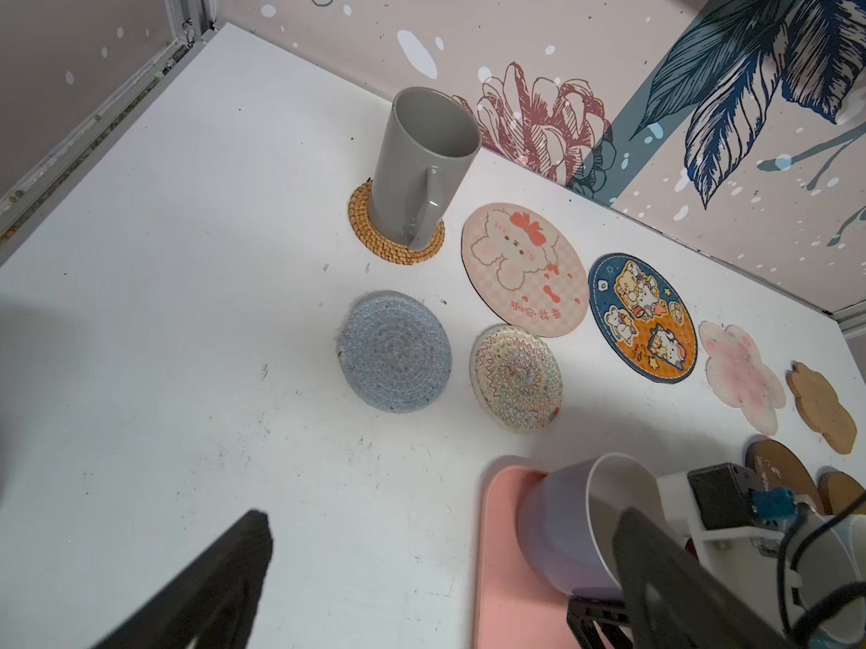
<question>To grab the light blue cup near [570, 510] from the side while staying clear of the grey mug, approach from its right or left side, camera's view?</question>
<answer>right</answer>
<question>If the light blue cup must end up exactly halfway across the photo, which way does it travel, left or right?</question>
<answer>left</answer>
<question>To drag a selection box from the center of the light blue cup to the center of the grey mug in top-origin pixel coordinates, would the y displacement be negative or positive?</question>
<answer>negative</answer>
